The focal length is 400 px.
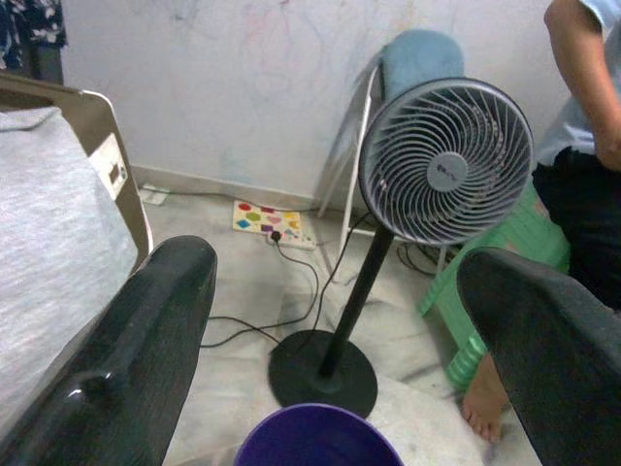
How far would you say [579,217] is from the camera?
85.0 cm

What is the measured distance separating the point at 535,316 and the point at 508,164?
0.598m

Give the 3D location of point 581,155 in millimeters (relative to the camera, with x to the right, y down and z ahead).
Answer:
(582, -169, 864)

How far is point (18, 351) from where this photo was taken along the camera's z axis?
199 millimetres

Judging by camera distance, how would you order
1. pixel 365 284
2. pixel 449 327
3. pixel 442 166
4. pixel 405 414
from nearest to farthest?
pixel 442 166 → pixel 365 284 → pixel 405 414 → pixel 449 327

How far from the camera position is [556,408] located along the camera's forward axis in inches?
2.69

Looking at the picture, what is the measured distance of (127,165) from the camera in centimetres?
43.9

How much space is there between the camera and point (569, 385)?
65mm

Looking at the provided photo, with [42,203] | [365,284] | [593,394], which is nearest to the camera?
[593,394]

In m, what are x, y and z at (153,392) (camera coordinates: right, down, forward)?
(-0.027, 0.026, 0.065)

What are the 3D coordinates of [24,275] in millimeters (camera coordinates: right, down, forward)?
(-153, 22, 209)

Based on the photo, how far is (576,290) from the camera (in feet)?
0.240

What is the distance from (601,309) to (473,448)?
3.758ft

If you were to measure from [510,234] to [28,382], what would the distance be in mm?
1119

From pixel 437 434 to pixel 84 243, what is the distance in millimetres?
1031

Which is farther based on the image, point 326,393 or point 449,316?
point 449,316

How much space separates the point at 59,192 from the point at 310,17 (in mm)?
1258

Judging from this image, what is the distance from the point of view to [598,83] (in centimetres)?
80.6

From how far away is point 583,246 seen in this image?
841 mm

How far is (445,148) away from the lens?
594 millimetres

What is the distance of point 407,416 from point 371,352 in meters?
0.200

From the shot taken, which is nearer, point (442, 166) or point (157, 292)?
point (157, 292)

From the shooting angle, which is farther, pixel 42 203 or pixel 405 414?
pixel 405 414
